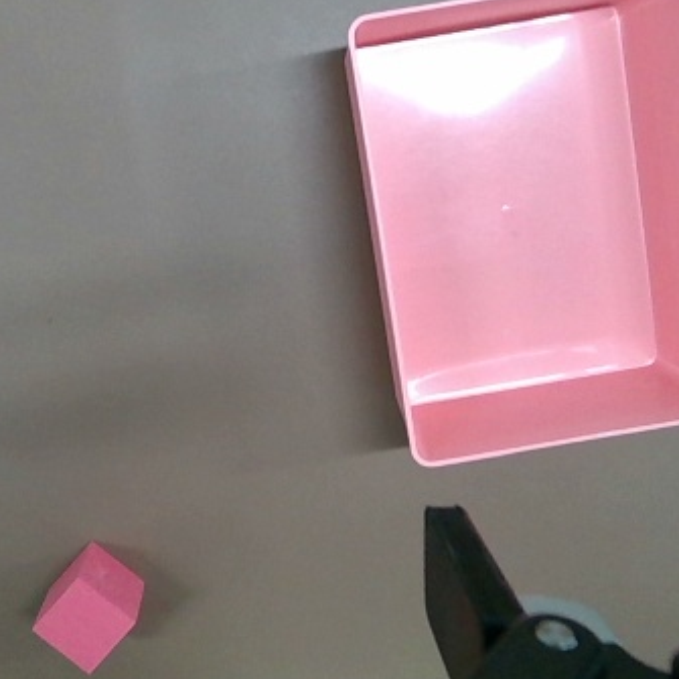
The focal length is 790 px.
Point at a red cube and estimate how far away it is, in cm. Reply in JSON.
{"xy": [90, 609], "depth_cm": 61.8}
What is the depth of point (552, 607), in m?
0.660
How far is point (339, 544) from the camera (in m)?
0.675
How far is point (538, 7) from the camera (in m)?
0.591
